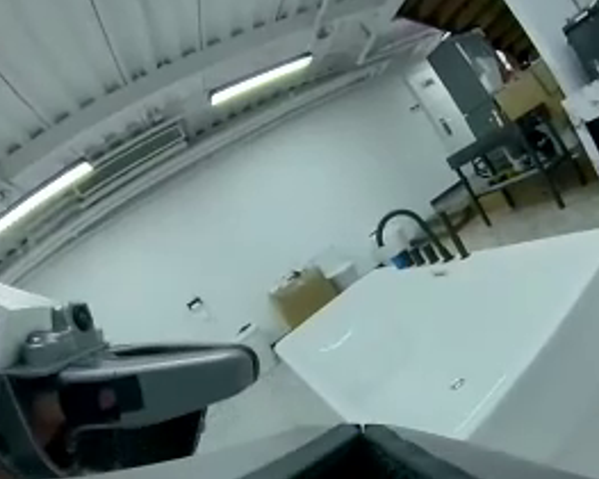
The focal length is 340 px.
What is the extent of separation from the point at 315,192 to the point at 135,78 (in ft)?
8.70

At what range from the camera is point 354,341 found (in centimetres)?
122.3

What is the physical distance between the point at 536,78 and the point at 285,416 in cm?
359.4

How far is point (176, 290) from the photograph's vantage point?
14.262 feet

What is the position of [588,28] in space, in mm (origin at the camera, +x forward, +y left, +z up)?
(2007, -2297, 1820)

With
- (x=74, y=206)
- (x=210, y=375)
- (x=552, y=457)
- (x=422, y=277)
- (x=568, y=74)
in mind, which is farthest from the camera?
(x=74, y=206)

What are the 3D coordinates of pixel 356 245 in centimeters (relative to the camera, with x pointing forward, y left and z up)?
(478.3, -79.2, -7.6)

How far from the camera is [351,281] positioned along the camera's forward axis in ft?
13.40

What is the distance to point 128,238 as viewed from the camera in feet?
14.22

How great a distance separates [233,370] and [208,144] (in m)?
4.37

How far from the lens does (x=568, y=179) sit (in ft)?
9.40

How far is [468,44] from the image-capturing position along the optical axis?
3.31 metres

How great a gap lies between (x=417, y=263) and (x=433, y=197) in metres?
3.90

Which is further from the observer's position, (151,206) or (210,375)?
(151,206)

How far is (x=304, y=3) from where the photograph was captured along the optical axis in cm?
319.3

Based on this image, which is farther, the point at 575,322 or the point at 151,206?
the point at 151,206

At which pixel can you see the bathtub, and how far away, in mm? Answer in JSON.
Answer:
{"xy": [474, 325], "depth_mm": 770}

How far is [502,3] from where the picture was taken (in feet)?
11.35
